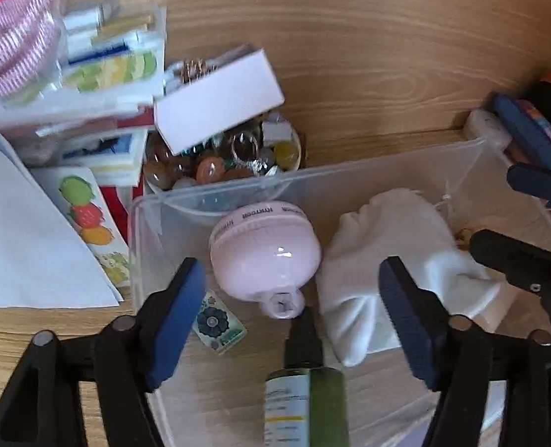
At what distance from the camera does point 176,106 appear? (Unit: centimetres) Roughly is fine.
The camera is 15 centimetres from point 176,106.

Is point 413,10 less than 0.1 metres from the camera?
No

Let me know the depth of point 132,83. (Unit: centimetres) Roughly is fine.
Maybe 10 centimetres.

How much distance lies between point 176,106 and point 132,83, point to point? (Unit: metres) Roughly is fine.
Around 0.04 metres, point to point.

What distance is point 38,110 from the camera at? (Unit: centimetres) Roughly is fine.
About 9 centimetres.

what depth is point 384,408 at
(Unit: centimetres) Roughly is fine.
About 16 centimetres.

